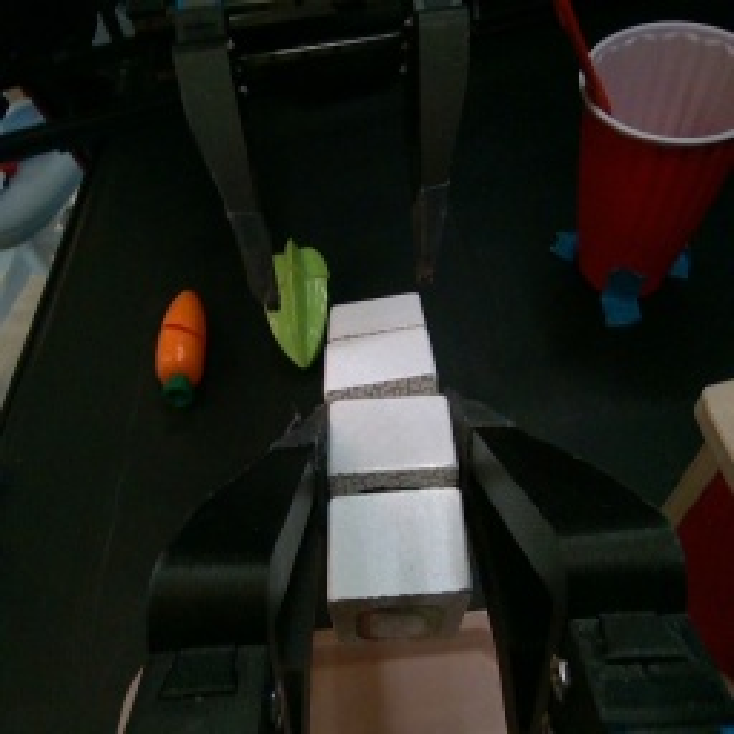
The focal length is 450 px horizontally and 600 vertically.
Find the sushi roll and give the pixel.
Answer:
(391, 488)

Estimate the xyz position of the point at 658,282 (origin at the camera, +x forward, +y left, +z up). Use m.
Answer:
(0.321, -0.208, 0.045)

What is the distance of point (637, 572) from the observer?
0.235 feet

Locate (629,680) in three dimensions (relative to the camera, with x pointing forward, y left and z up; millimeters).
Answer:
(66, -38, -35)

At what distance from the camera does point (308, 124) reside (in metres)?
0.533

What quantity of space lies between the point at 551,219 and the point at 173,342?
32.0 cm

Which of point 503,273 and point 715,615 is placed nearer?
point 715,615

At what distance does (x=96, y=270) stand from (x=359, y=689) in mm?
382

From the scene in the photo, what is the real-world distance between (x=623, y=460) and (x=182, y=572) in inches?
10.85

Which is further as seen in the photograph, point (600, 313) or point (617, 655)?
point (600, 313)

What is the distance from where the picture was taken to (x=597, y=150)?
270mm

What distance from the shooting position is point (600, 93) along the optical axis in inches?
9.95

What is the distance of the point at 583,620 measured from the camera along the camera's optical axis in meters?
0.072

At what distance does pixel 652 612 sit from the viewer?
0.072 metres

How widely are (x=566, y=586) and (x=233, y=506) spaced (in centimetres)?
6.0

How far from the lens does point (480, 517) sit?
0.118m

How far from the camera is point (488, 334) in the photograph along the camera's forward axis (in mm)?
335

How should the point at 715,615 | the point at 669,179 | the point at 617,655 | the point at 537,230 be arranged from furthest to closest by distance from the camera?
the point at 537,230 → the point at 669,179 → the point at 715,615 → the point at 617,655
